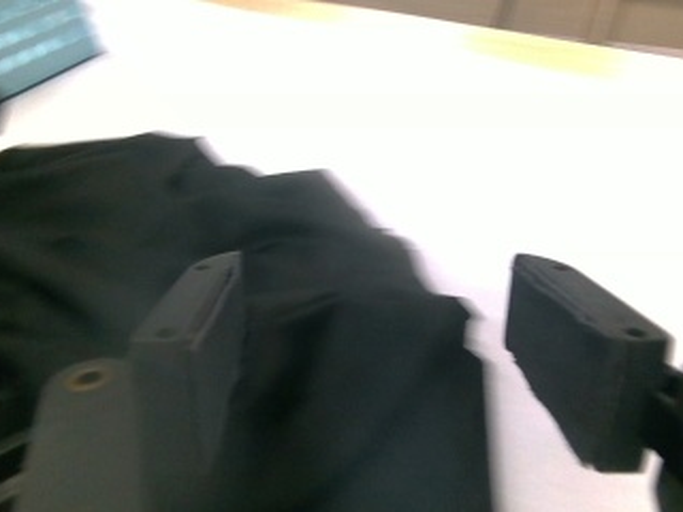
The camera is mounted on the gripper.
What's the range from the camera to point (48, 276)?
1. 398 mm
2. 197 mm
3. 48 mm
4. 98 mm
2. 197 mm
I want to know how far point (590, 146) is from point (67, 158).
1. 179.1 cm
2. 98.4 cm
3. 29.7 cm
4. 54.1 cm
3. 29.7 cm
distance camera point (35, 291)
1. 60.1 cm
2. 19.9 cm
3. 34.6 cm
2. 19.9 cm
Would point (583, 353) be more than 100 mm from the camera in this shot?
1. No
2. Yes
1. No
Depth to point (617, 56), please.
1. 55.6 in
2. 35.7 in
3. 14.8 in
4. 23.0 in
3. 14.8 in
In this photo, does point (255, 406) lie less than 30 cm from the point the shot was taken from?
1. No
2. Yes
2. Yes
